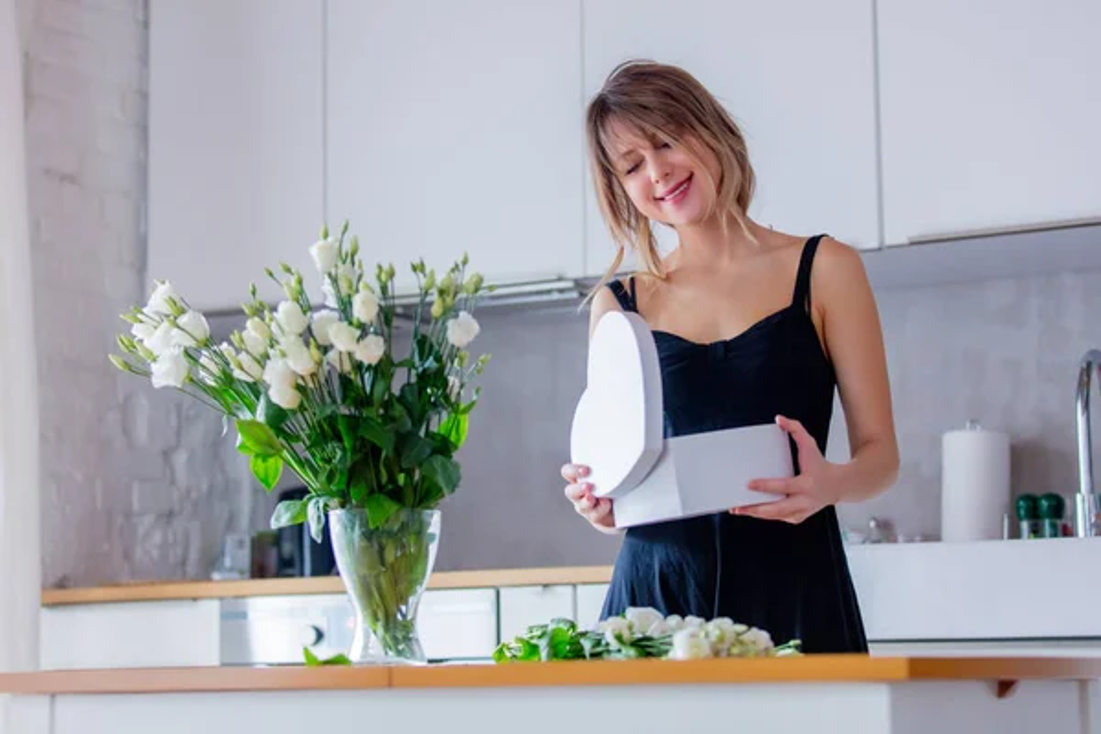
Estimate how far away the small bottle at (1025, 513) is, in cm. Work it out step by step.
Endpoints: (1025, 493), (1028, 538)
Real span ≈ 8.9 cm
Apparent span = √((1028 − 1025)² + (538 − 493)²) = 45 px
Focal length ≈ 2640 px
Distance = focal length × real span / apparent span = 2640 × 8.9 / 45 = 522.1 cm
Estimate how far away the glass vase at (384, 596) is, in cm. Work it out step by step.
Endpoints: (402, 511), (401, 664)
Real span ≈ 18.8 cm
Apparent span = √((402 − 401)² + (664 − 511)²) = 153 px
Distance = focal length × real span / apparent span = 2640 × 18.8 / 153 = 324.4 cm
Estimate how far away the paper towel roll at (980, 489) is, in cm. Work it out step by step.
Endpoints: (974, 423), (974, 541)
Real span ≈ 23.2 cm
Apparent span = 541 − 423 = 118 px
Distance = focal length × real span / apparent span = 2640 × 23.2 / 118 = 519.1 cm
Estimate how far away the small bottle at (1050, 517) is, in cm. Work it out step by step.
Endpoints: (1050, 492), (1050, 537)
Real span ≈ 8.8 cm
Apparent span = 537 − 492 = 45 px
Distance = focal length × real span / apparent span = 2640 × 8.8 / 45 = 516.3 cm
